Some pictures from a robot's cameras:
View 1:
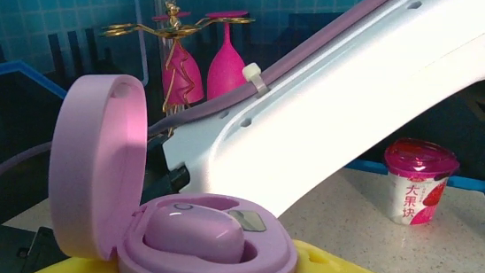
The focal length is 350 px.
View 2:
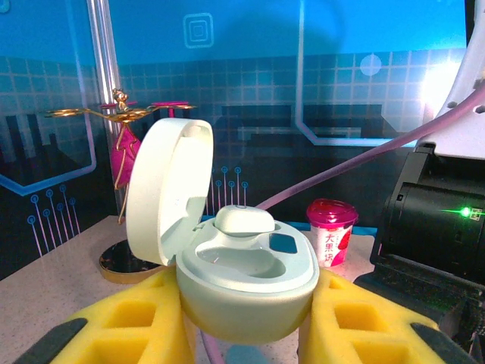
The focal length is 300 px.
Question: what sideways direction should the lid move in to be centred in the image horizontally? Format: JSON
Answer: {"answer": "right"}

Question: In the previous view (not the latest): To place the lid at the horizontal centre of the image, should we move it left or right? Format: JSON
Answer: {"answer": "right"}

